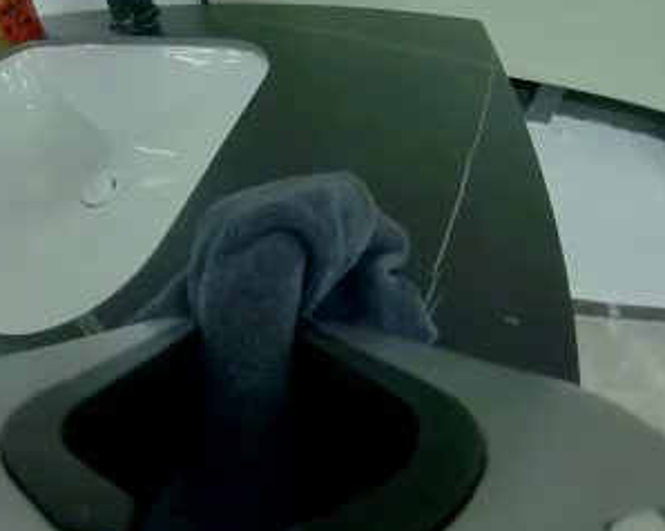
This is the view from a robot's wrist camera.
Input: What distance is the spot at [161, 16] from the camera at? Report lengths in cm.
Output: Depth: 26.8cm.
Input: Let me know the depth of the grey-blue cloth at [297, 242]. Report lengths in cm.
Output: About 9.9cm from the camera.
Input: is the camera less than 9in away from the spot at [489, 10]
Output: No.
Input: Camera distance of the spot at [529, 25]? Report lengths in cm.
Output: Around 46.4cm.
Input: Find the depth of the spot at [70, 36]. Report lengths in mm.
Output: It's 258mm away.
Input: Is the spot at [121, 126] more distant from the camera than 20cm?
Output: Yes.
